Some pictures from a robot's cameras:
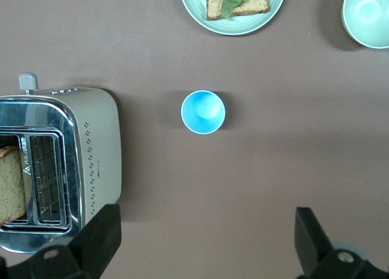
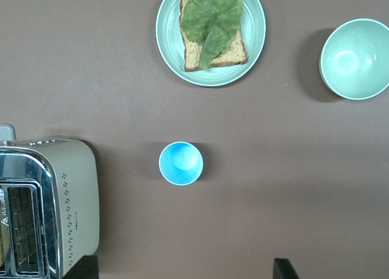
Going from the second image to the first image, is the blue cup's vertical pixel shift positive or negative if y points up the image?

Positive.

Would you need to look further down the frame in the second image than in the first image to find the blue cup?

Yes.

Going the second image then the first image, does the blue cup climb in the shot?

Yes.

